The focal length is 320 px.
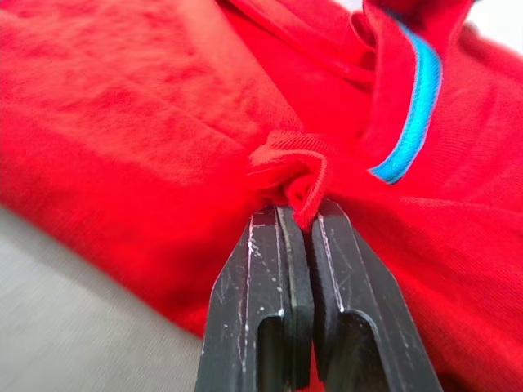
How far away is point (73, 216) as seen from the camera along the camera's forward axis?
0.086 metres

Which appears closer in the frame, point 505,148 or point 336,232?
point 336,232

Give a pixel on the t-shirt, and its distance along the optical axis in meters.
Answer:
(156, 139), 0.099 meters

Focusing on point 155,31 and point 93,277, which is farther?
point 155,31

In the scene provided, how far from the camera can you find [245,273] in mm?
63

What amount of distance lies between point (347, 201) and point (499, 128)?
7.3 cm

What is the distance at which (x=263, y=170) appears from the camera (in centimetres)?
8.6

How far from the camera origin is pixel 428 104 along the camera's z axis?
11.1cm

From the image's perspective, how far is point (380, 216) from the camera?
0.291ft

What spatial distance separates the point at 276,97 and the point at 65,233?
8.0 centimetres

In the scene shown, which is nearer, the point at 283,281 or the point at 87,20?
the point at 283,281

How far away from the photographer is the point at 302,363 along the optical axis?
62 mm

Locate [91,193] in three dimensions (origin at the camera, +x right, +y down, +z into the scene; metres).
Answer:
(-0.047, -0.001, 0.087)

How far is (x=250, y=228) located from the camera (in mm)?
73

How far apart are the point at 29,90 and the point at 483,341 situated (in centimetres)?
14.5

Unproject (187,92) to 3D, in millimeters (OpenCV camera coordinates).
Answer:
(-26, -36, 113)

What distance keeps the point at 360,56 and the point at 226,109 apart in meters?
0.065

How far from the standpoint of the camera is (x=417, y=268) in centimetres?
8.6
